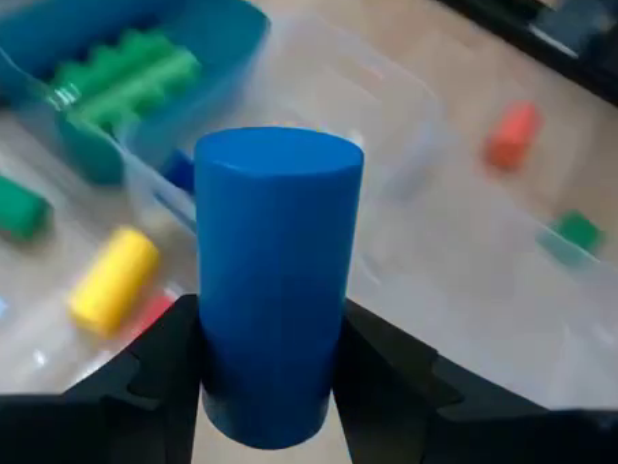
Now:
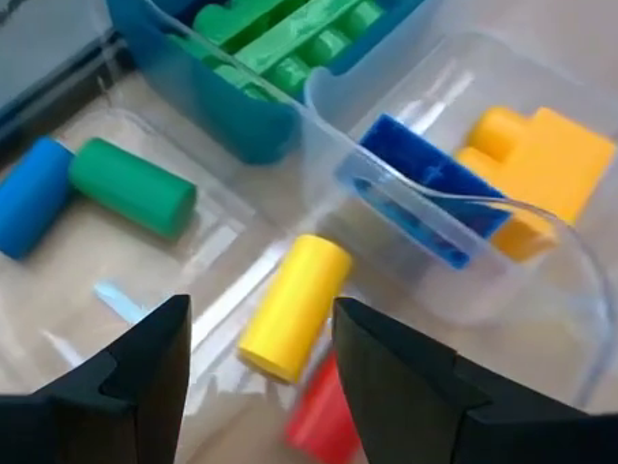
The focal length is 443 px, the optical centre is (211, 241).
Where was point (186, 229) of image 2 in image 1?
[38, 234]
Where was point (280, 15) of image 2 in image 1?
[124, 74]
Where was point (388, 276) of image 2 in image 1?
[194, 271]
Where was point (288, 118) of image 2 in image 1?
[111, 148]
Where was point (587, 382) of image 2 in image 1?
hidden
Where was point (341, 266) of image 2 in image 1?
[151, 256]
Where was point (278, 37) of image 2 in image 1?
[120, 90]
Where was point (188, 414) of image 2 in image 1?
[27, 376]
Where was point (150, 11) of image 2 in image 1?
[11, 63]
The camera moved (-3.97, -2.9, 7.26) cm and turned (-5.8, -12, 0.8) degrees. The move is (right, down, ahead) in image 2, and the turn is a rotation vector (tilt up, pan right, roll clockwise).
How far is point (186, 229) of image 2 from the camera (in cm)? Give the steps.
Match in image 1: (38, 234)
Lens distortion: small
Corrected for the turn = (38, 234) rotated by (5.8, 12, -0.8) degrees = (137, 192)
Parallax in x = 137 - 186 = -49 px
Pixels from centre = 137 - 211 = -74 px
Depth = (focal length * move right - pixels from centre * move ahead) / parallax = (443 * (-3.97) - (-74) * 7.26) / (-49) = (-1758.71 - (-537.24)) / (-49) = -1221.47 / (-49) = 24.9 cm
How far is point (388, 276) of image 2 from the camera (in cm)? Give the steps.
Match in image 1: (194, 271)
Lens distortion: small
Corrected for the turn = (194, 271) rotated by (5.8, 12, -0.8) degrees = (288, 226)
Parallax in x = 288 - 388 = -100 px
Pixels from centre = 288 - 211 = 77 px
Depth = (focal length * move right - pixels from centre * move ahead) / parallax = (443 * (-3.97) - 77 * 7.26) / (-100) = (-1758.71 - 559.02) / (-100) = -2317.73 / (-100) = 23.2 cm
